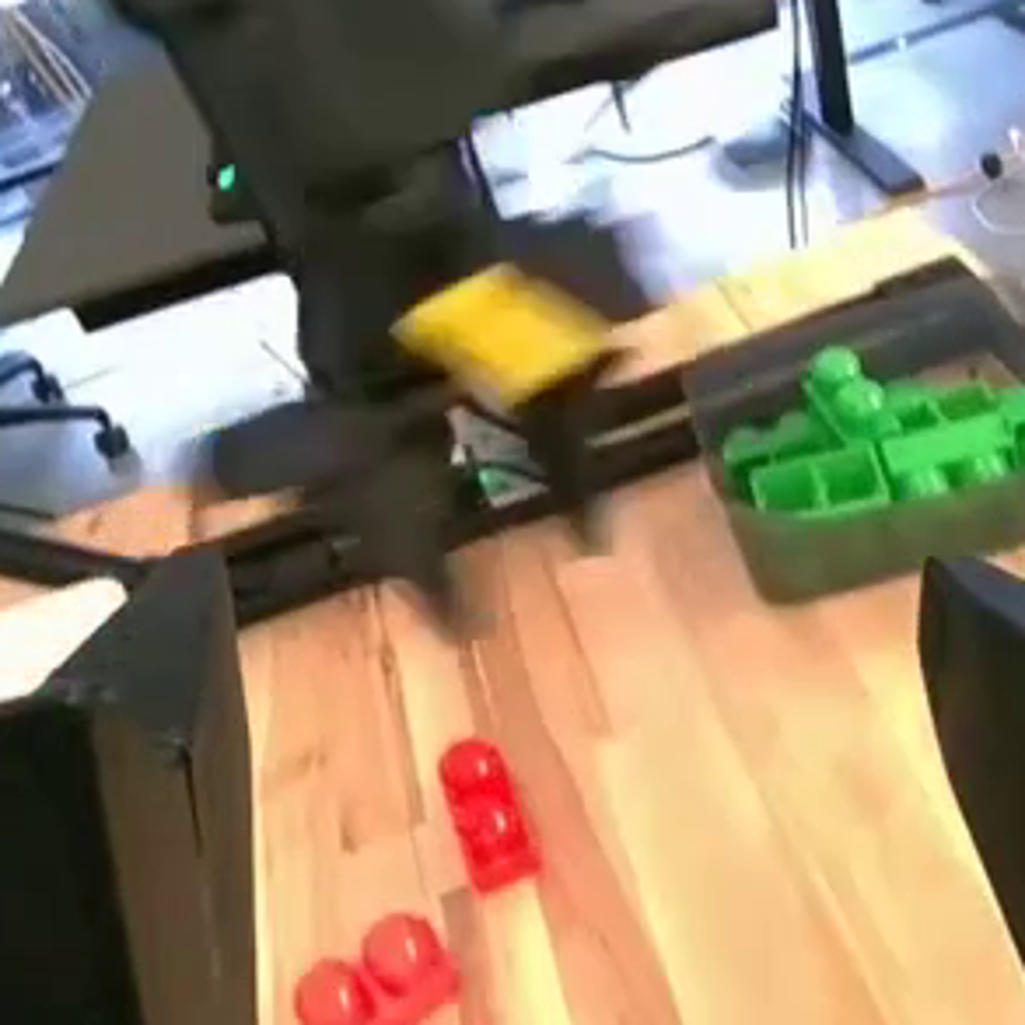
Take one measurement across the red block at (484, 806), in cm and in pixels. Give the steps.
True span ≈ 6.7 cm
Opposite edges: (463, 744), (510, 883)
Span in pixels = √((510 - 463)² + (883 - 744)²) = 147 px
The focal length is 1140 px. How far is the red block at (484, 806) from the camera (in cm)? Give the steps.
Depth = focal length · true span / span in pixels = 1140 · 6.7 / 147 = 52.0 cm
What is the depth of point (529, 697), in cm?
59.7
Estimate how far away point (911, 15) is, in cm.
320.8
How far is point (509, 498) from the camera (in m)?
0.699
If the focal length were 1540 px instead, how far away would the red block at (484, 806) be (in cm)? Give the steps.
Depth = focal length · true span / span in pixels = 1540 · 6.7 / 147 = 70.2 cm
